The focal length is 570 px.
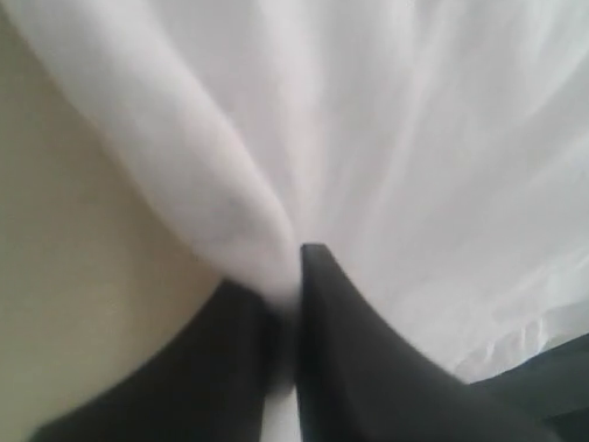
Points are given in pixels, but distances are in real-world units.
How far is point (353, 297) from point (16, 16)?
71mm

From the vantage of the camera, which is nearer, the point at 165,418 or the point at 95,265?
the point at 165,418

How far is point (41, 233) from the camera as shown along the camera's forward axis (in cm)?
10.8

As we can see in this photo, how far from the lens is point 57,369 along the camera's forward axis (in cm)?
13.2

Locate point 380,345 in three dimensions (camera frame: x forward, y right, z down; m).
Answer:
(0.086, 0.013, 0.018)

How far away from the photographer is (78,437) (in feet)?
0.20

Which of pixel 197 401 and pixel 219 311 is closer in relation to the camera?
pixel 197 401

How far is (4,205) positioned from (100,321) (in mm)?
39

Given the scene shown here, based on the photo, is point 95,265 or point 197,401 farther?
point 95,265

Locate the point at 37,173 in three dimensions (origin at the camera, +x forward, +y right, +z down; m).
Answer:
(0.100, -0.045, -0.008)

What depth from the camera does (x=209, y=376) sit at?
7.9 cm

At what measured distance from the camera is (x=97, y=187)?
0.11 m

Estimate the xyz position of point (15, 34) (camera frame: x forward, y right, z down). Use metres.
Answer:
(0.084, -0.042, -0.028)

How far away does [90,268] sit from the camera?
0.391 ft

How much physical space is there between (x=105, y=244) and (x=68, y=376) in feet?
0.13

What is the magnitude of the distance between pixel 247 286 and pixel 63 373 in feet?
0.17

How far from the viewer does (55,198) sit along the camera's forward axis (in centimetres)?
10.5

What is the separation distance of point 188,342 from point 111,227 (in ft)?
0.12

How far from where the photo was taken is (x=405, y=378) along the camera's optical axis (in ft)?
0.25

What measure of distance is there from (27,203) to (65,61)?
2.8 cm

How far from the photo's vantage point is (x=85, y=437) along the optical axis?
0.203ft
